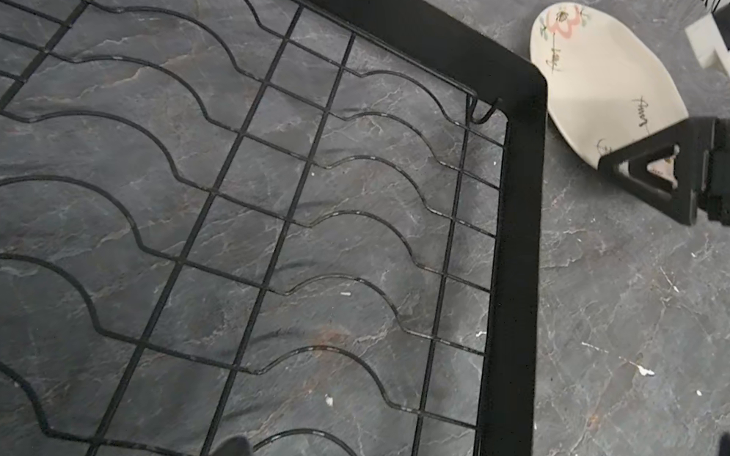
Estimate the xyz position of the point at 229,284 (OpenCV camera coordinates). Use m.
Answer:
(-0.063, 0.025, 0.275)

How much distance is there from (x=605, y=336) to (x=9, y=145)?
0.354 meters

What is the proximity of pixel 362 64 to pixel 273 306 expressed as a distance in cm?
16.9

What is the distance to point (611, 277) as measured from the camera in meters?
0.357

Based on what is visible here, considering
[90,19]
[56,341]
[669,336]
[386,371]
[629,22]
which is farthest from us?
[629,22]

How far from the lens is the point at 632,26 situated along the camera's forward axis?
0.503m

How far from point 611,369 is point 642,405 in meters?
0.032

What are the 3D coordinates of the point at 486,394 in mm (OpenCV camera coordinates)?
(66, 82, 263)

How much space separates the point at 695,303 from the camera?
375 millimetres

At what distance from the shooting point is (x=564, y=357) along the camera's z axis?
0.319 meters

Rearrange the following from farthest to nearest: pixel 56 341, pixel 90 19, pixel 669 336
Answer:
pixel 669 336 → pixel 90 19 → pixel 56 341

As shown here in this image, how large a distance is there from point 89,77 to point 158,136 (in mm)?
44

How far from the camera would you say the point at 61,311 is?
0.254 m

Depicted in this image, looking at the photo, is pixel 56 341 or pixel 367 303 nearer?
pixel 56 341

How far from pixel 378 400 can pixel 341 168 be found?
0.128 metres

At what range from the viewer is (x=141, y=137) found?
0.945 feet

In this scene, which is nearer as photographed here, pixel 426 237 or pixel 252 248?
pixel 252 248

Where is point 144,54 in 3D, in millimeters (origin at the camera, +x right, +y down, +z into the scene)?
(-117, -92, 305)

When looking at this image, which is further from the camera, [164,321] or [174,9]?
[174,9]

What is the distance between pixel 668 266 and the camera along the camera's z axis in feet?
1.249

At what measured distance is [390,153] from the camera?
33.3cm

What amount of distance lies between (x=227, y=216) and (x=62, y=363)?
0.085 m

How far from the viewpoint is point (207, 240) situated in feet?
0.914
